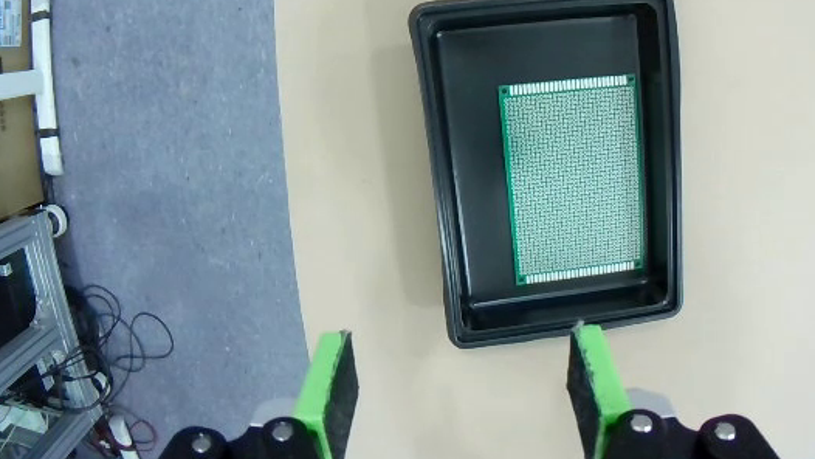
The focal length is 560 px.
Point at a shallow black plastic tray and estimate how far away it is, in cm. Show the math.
Position in the image: (477, 44)
Opposite edges: (433, 176), (679, 145)
Span in the image = √((679 - 433)² + (176 - 145)²) = 248 px
True span ≈ 13.4 cm
Distance from the camera = focal length × true span / span in the image = 560 × 13.4 / 248 = 30.3 cm
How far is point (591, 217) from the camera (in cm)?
32.5
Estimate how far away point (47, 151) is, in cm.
113.8
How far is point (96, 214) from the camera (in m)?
1.209
